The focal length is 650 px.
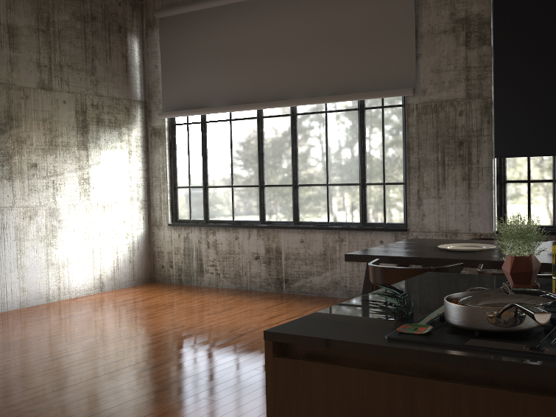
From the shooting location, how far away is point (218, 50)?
1014 centimetres

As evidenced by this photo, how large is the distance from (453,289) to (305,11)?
7483mm

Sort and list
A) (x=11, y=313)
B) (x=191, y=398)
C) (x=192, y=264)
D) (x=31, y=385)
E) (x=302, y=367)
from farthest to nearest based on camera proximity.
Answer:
1. (x=192, y=264)
2. (x=11, y=313)
3. (x=31, y=385)
4. (x=191, y=398)
5. (x=302, y=367)

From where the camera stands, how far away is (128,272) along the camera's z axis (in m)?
10.8

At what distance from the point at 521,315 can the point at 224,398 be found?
380 centimetres

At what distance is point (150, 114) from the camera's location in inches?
436

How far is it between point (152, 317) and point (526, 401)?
23.8 ft

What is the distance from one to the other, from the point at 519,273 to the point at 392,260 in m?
3.26

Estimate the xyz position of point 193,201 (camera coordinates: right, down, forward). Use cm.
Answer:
(-138, -11, 1076)

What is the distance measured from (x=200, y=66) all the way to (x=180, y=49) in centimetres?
52

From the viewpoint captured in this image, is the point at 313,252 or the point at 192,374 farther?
the point at 313,252

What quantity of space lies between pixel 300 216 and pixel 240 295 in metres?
1.45

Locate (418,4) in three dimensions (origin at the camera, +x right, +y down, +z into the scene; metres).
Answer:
(1.81, -2.63, 8.29)

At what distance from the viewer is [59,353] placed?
666 cm

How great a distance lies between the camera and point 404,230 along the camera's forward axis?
27.9ft

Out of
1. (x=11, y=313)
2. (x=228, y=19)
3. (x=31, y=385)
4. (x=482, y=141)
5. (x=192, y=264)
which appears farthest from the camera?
(x=192, y=264)

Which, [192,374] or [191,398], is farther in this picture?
[192,374]

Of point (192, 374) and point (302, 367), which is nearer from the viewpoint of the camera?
point (302, 367)

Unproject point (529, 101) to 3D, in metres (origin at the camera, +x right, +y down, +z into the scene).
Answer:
(2.99, -1.27, 7.59)

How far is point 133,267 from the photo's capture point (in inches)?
428

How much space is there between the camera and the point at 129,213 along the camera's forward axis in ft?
35.3

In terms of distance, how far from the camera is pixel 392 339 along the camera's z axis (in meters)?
1.66

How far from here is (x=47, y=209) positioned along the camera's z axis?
9.51m
